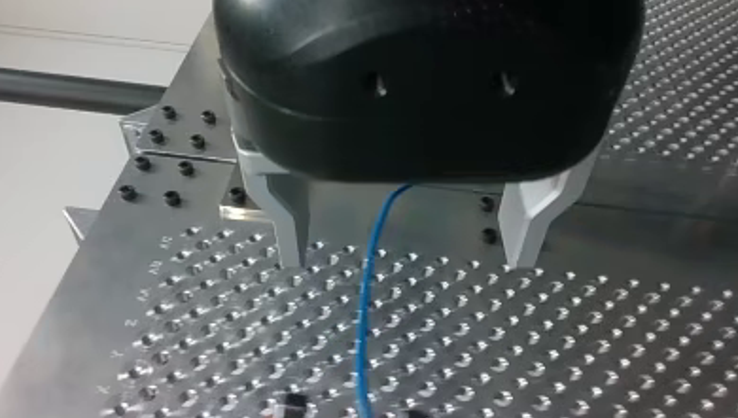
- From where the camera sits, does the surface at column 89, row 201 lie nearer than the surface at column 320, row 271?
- No
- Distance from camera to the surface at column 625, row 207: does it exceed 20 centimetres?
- Yes
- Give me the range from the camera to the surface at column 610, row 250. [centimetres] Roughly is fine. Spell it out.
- Thirty-eight centimetres
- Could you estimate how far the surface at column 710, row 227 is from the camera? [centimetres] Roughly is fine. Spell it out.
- Forty-one centimetres
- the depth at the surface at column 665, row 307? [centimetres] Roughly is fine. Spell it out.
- Thirty-five centimetres
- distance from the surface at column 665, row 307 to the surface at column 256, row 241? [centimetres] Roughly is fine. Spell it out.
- Twenty-six centimetres
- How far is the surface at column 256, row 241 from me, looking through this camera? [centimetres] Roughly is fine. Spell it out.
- Thirty-seven centimetres
